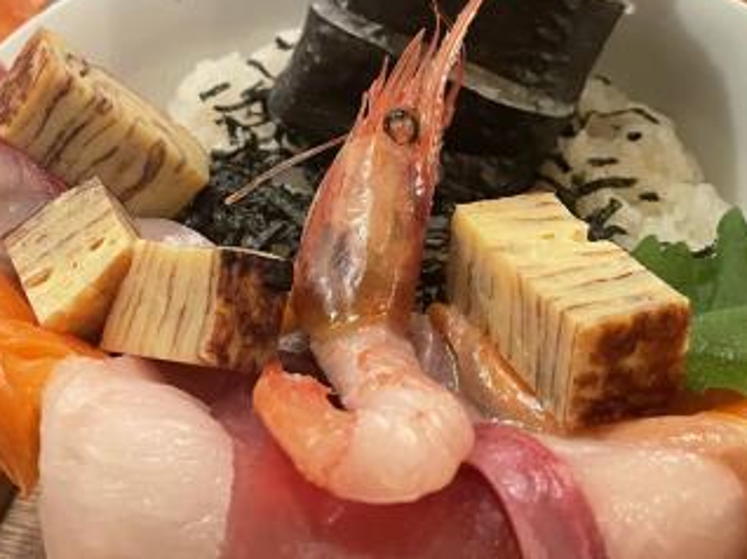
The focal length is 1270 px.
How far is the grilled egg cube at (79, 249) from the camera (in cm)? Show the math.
Endpoints: (14, 229), (97, 340)
Real span ≈ 2.2 cm
Span in pixels = √((97 − 14)² + (340 − 229)²) = 139 px
Distance from the camera = focal length × real span / span in pixels = 1270 × 2.2 / 139 = 20.1 cm
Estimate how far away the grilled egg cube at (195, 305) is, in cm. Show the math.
Endpoints: (116, 293), (282, 319)
Real span ≈ 2.5 cm
Span in pixels = √((282 − 116)² + (319 − 293)²) = 168 px
Distance from the camera = focal length × real span / span in pixels = 1270 × 2.5 / 168 = 18.9 cm
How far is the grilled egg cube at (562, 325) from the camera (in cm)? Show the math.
Endpoints: (435, 316), (690, 316)
Real span ≈ 3.7 cm
Span in pixels = 690 − 435 = 255 px
Distance from the camera = focal length × real span / span in pixels = 1270 × 3.7 / 255 = 18.4 cm
